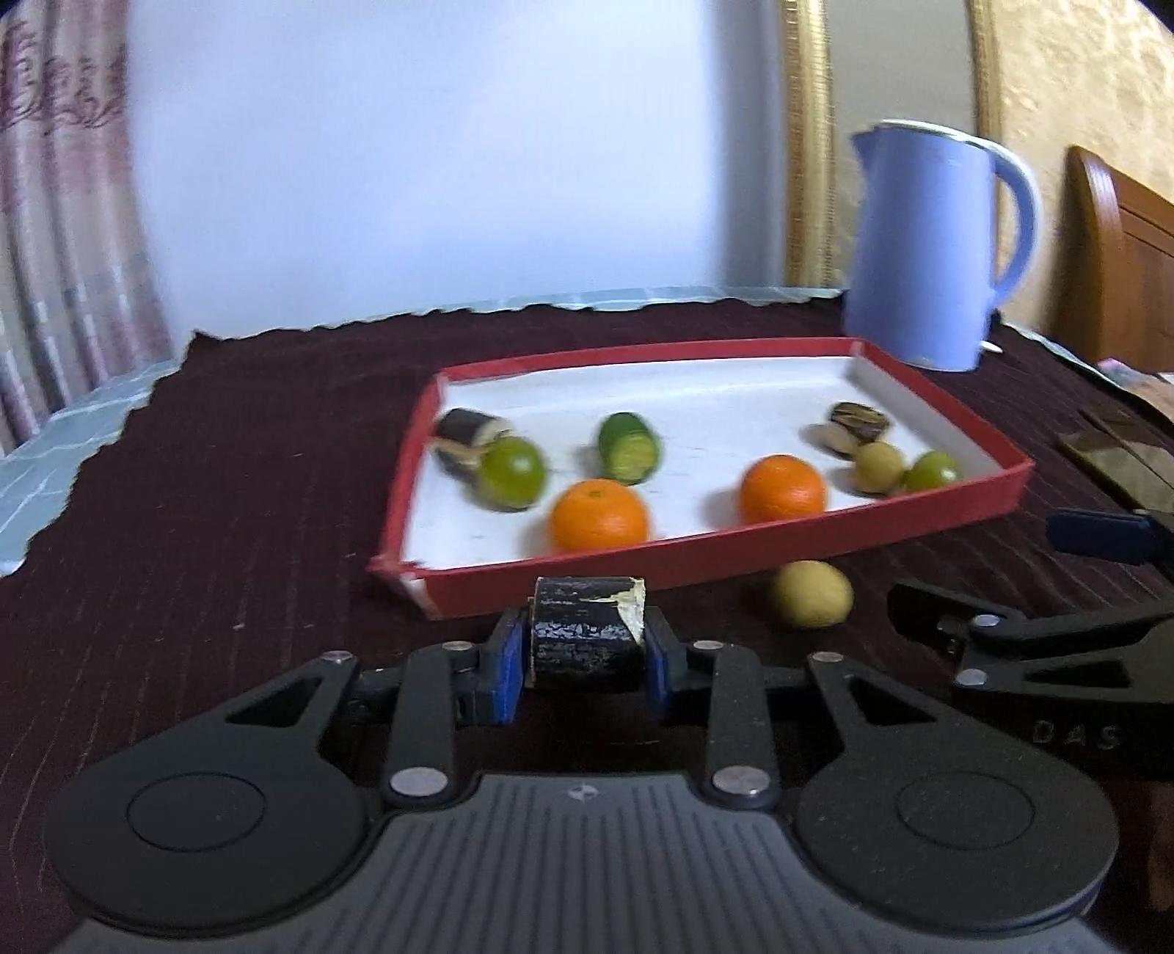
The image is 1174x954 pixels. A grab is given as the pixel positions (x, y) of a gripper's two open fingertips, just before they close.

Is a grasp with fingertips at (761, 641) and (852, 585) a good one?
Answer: Yes

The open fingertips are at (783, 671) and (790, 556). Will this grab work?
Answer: No

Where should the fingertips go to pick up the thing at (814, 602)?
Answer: [[747, 622], [858, 594]]

